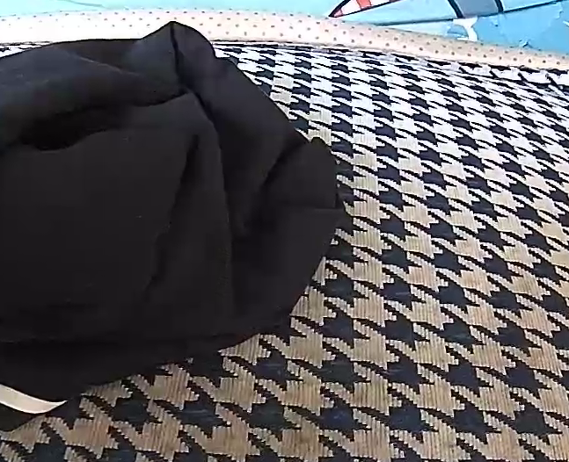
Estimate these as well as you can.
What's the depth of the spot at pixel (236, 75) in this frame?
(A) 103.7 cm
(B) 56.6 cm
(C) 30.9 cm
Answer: (C)
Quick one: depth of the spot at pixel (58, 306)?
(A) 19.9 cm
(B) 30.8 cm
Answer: (A)
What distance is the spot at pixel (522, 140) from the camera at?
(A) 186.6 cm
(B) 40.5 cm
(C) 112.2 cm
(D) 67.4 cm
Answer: (B)
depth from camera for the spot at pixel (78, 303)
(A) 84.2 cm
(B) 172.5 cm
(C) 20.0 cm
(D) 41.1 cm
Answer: (C)
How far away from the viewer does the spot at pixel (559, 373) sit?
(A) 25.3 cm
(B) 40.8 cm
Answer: (A)
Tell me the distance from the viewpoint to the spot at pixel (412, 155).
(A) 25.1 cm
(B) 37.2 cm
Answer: (B)
